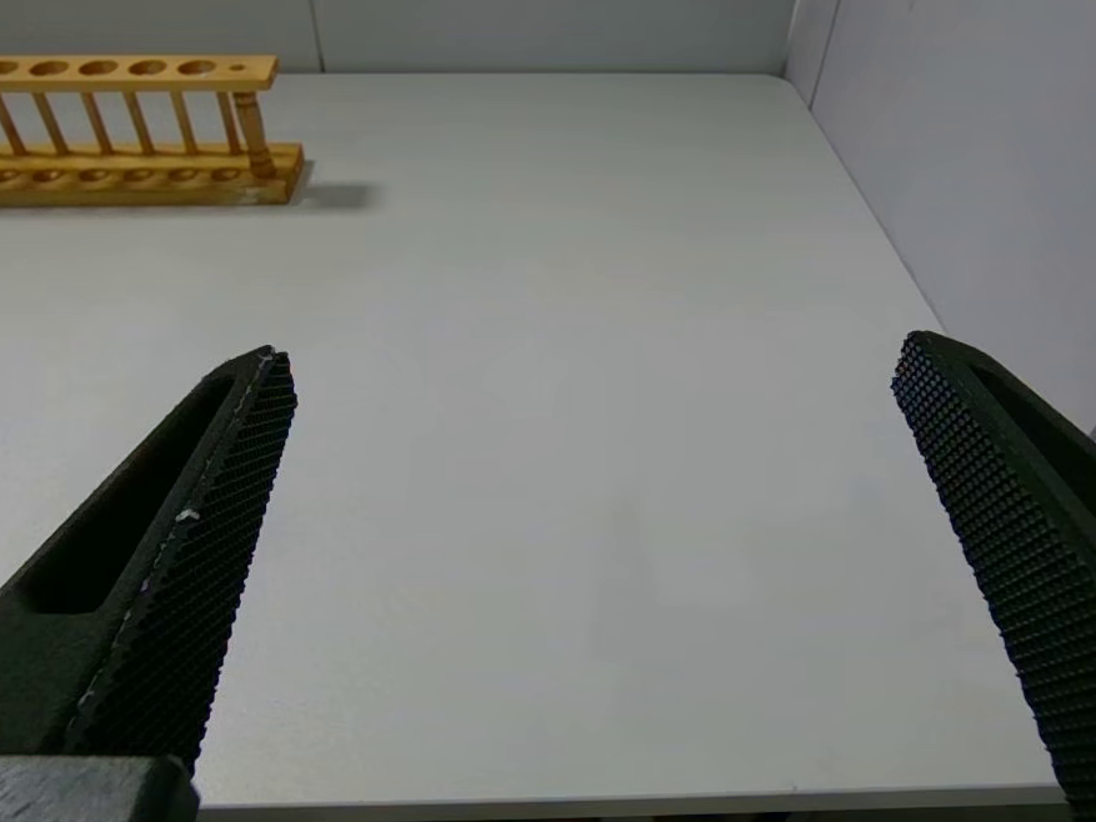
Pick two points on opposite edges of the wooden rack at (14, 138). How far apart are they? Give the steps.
True span ~ 9.2 cm
Opposite edges: (14, 58), (14, 205)
Apparent span = 205 - 58 = 147 px
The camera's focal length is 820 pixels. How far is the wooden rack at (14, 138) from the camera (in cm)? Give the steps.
Depth = focal length * true span / apparent span = 820 * 9.2 / 147 = 51.3 cm
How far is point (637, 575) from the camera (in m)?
0.328
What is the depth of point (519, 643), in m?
0.292
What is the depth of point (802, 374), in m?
0.446
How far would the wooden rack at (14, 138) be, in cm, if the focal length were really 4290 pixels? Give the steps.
Depth = focal length * true span / apparent span = 4290 * 9.2 / 147 = 268.5 cm
